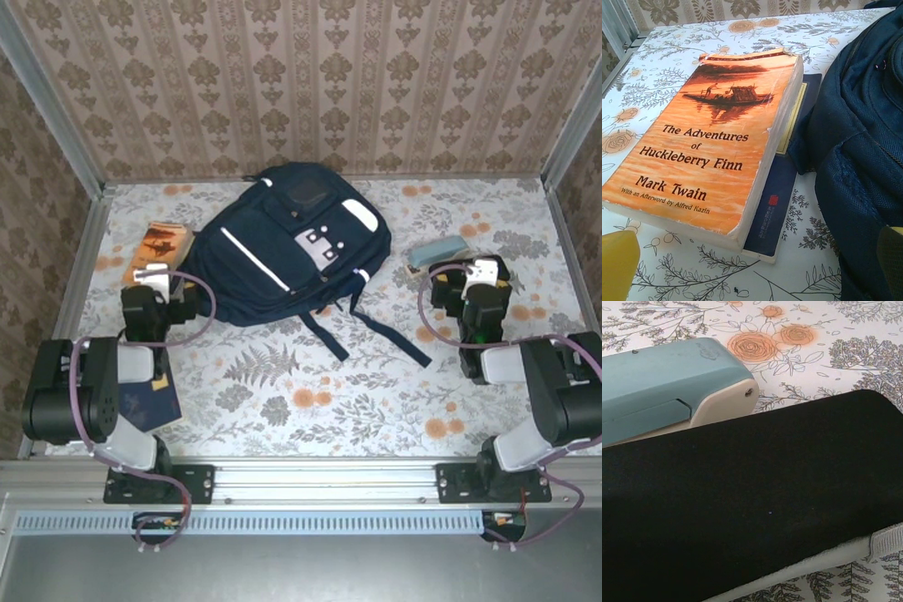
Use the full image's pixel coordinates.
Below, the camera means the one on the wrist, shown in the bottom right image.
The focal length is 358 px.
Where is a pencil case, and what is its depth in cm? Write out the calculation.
Pixel: (754, 491)
Edges: (742, 418), (781, 581)
Span in the image = √((781 - 742)² + (581 - 418)²) = 168 px
Physical span ≈ 7.2 cm
Distance = focal length × physical span / span in the image = 358 × 7.2 / 168 = 15.3 cm
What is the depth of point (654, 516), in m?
0.138
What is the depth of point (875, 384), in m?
0.257
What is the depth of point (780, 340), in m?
0.291
